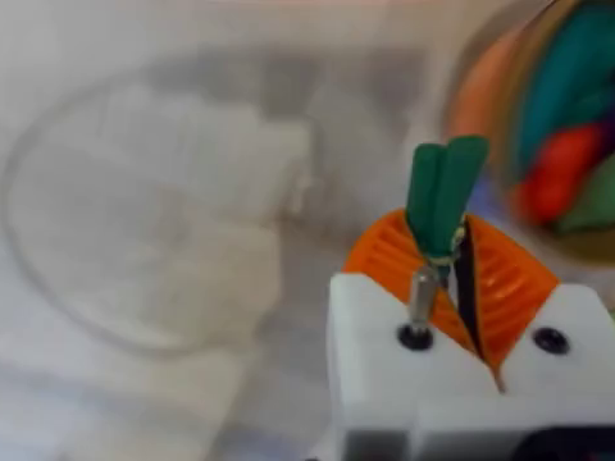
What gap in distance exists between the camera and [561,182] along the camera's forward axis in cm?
26.5

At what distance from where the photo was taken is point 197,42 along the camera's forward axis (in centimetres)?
29.6

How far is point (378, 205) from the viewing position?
32.2 cm

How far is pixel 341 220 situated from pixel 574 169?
5.67 inches

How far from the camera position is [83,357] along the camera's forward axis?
12.12 inches

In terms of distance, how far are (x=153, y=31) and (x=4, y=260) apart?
6.72 inches

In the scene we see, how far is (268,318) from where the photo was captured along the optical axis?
0.321 meters

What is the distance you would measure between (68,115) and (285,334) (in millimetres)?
198

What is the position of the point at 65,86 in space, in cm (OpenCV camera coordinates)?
(-14.9, -8.9, 29.2)

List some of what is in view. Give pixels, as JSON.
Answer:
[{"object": "vegetable", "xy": [445, 192]}]

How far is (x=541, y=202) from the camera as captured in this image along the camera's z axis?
0.870 ft

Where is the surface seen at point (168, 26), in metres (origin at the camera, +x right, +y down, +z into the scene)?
(-0.086, -0.127, 0.293)

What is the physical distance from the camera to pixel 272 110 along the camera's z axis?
30.7 centimetres

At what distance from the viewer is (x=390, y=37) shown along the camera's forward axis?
308 mm

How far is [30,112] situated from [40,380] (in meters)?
0.171

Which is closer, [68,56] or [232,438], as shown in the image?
[68,56]
